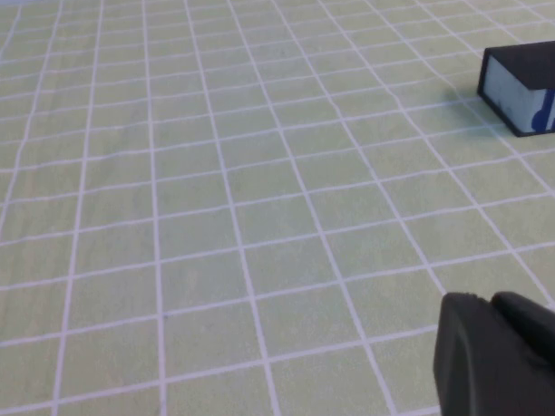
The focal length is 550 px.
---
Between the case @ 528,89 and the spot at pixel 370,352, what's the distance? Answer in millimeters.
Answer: 216
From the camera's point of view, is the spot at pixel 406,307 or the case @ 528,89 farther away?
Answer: case @ 528,89
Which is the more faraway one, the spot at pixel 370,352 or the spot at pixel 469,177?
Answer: spot at pixel 469,177
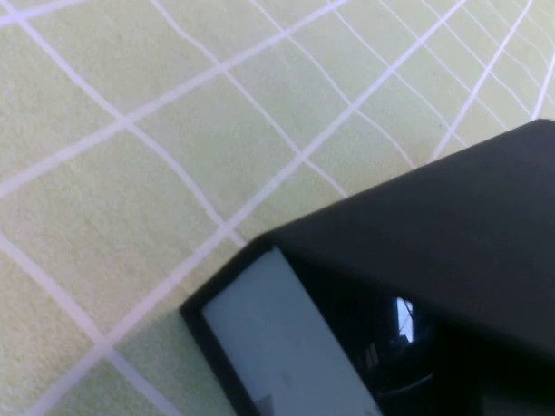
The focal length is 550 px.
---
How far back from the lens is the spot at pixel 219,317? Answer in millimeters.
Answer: 116
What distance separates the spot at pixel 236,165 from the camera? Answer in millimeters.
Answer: 160
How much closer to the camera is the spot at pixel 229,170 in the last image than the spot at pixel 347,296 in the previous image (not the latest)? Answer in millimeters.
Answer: 115
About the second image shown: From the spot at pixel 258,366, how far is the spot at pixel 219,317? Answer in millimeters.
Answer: 13
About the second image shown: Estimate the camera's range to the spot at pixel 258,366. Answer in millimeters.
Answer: 111
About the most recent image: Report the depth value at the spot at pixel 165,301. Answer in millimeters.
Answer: 124
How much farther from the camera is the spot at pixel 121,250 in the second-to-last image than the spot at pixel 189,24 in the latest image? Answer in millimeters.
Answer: 126
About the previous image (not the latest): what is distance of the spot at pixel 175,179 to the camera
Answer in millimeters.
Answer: 360
